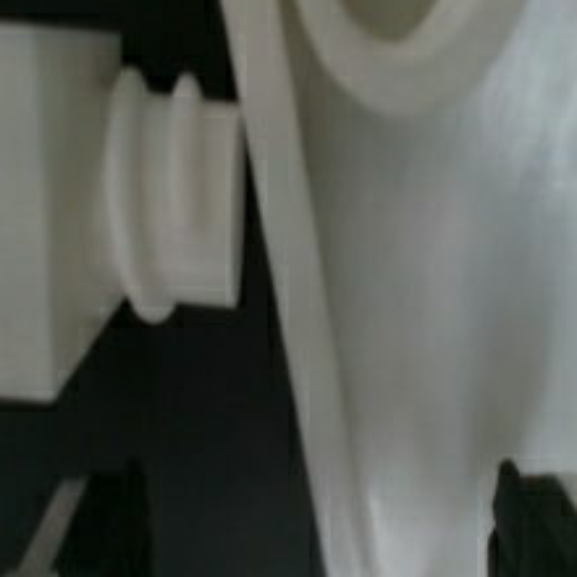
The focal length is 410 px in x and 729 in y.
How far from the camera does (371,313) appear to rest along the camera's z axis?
8.9 cm

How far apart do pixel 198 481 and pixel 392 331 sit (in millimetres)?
49

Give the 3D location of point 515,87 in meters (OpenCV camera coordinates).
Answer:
(0.045, -0.022, 0.081)

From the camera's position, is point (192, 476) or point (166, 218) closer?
point (166, 218)

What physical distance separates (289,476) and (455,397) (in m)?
0.039

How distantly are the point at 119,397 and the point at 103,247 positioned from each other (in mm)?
36

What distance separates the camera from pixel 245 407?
0.310 ft

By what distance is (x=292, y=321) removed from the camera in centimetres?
5.9

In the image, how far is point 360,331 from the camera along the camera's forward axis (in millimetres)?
89

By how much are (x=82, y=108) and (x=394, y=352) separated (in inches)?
2.56

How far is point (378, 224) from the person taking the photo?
0.281 ft

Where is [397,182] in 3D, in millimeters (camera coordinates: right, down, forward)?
(22, -12, 84)

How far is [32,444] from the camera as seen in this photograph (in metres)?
0.096

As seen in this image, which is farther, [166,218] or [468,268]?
[468,268]

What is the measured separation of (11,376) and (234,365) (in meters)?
0.043

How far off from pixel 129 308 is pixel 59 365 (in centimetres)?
2.8

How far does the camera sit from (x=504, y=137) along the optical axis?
0.272 feet

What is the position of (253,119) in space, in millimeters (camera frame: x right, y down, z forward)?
(-5, -13, 55)

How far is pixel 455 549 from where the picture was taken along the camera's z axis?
9.7 cm

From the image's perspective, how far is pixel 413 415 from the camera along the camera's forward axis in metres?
0.092

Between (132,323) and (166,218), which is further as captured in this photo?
(132,323)
